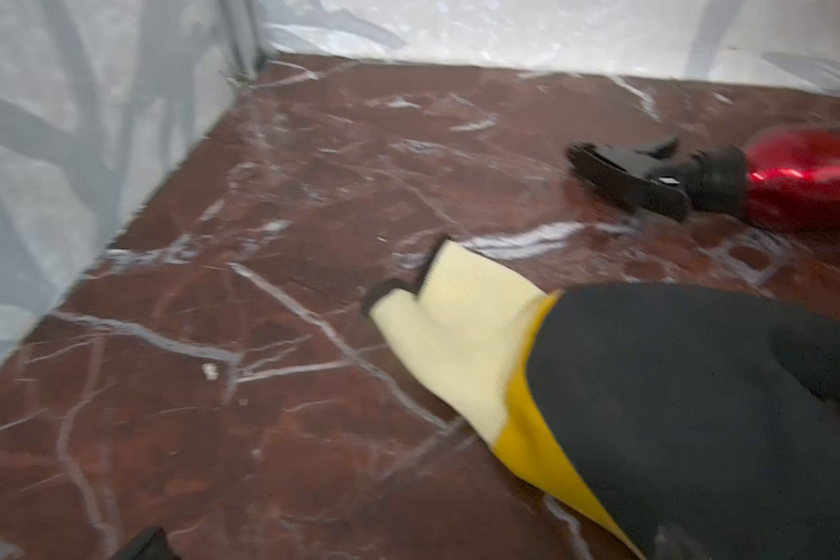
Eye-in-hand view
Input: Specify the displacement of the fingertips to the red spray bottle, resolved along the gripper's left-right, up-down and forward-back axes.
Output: Right by 19.0cm, up by 2.3cm, forward by 16.2cm.
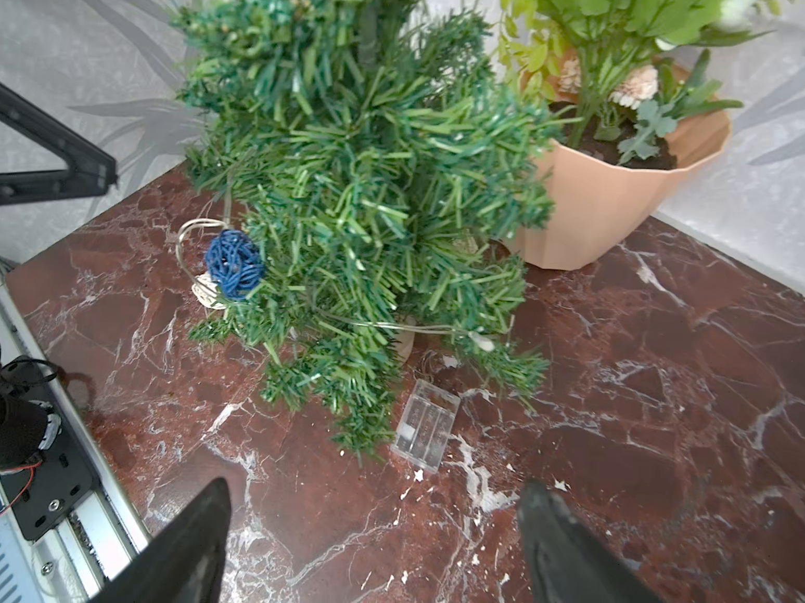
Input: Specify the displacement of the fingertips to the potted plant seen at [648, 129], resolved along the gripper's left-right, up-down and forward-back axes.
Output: Right by 28.1cm, up by 6.8cm, forward by 33.1cm.
